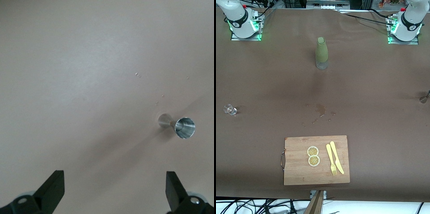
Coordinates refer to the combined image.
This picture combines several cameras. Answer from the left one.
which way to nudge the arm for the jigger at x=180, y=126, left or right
Easy: right.
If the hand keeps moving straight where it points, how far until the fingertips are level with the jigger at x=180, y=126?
The jigger at x=180, y=126 is 22.7 centimeters ahead.
